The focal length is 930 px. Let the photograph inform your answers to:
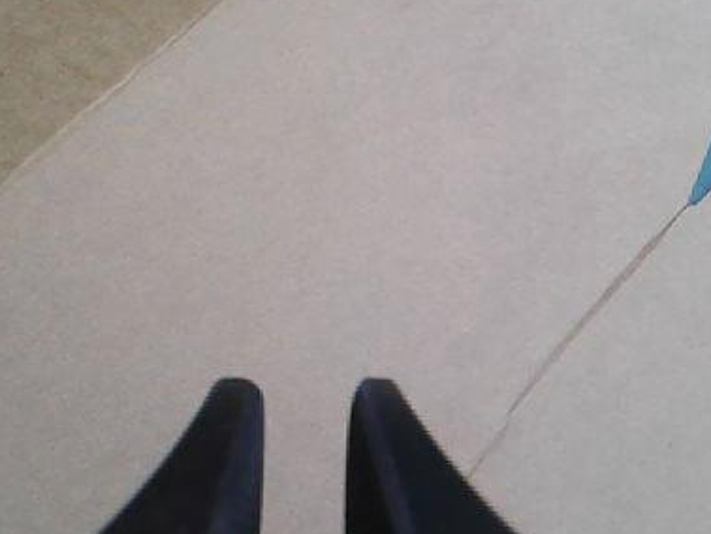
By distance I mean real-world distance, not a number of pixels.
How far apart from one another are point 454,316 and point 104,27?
178 millimetres

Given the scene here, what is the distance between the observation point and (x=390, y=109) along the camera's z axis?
0.360 meters

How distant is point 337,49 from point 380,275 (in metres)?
0.096

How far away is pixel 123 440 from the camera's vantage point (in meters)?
0.306

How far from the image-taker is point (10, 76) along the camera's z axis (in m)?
0.346

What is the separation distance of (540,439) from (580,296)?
0.053m

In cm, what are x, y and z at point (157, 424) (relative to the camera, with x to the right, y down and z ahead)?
(-6.6, 5.2, 30.8)

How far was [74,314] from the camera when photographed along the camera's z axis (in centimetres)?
32.1

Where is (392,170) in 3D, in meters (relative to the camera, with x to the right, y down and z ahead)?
(0.014, -0.037, 0.352)

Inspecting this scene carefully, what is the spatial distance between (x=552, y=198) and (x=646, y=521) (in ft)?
0.375

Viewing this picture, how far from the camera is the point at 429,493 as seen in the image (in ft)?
0.302

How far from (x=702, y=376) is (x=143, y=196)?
0.205 meters

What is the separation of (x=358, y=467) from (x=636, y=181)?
274 millimetres

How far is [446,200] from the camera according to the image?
348 millimetres

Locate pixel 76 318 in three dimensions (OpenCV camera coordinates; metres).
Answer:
(-0.097, 0.018, 0.320)

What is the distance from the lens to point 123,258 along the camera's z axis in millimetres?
328

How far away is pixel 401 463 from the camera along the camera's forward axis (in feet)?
0.319

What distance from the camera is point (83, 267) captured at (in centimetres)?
32.6
